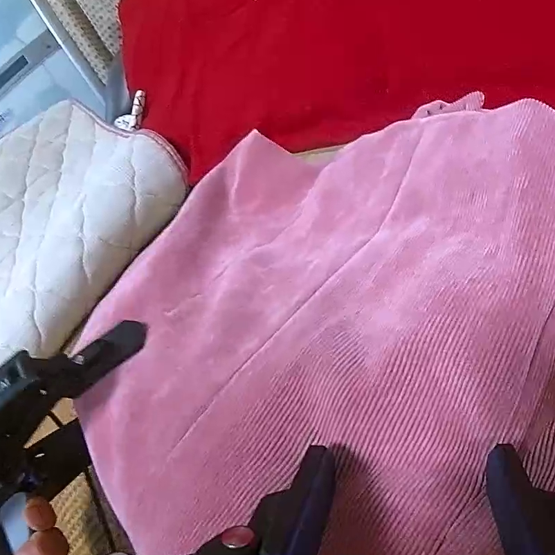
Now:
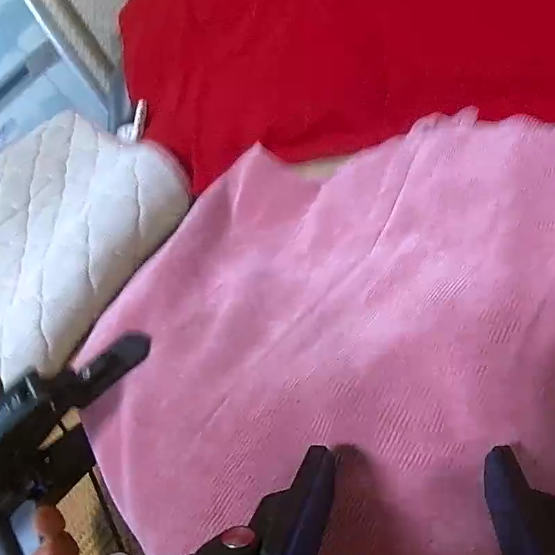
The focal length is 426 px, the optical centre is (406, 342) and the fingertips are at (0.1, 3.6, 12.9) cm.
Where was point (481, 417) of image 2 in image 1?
[487, 414]
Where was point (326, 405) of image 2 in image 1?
[328, 400]
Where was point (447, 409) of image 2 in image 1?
[452, 406]
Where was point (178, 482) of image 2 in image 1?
[173, 478]
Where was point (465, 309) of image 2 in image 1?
[476, 300]
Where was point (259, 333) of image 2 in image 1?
[257, 319]
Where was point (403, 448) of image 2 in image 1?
[405, 447]
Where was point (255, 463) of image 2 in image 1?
[254, 460]
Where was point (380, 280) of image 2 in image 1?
[386, 265]
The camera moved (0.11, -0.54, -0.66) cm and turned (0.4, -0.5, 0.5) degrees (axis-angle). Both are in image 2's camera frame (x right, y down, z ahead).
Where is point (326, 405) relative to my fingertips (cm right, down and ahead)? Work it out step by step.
Same point in image 1: (328, 400)
Lens distortion: too large to triangulate
Depth by eye ≈ 14.9 cm
Right of the camera = (x - centre x) × depth / focal length = (326 - 406) × 14.9 / 426 = -2.8 cm
Down from the camera = (y - centre y) × depth / focal length = (405 - 342) × 14.9 / 426 = 2.2 cm
Offset = (right, down, depth) - fingertips = (-2.8, 2.2, 14.9) - (0.1, 3.6, 12.9) = (-2.9, -1.4, 2.0) cm
Is that point where the fingertips would close? no
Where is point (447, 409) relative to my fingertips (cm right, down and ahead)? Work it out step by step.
Same point in image 1: (452, 406)
Lens distortion: small
Without the rotation = (452, 406) rotated by (-0.4, 0.5, -0.5) degrees = (456, 409)
Disparity in x = 456 - 447 = 9 px, too small to triangulate
Depth by eye ≈ 13.8 cm
Right of the camera = (x - centre x) × depth / focal length = (447 - 406) × 13.8 / 426 = 1.3 cm
Down from the camera = (y - centre y) × depth / focal length = (409 - 342) × 13.8 / 426 = 2.2 cm
Offset = (right, down, depth) - fingertips = (1.3, 2.2, 13.8) - (0.1, 3.6, 12.9) = (1.2, -1.4, 0.9) cm
Is that point where the fingertips would close? maybe
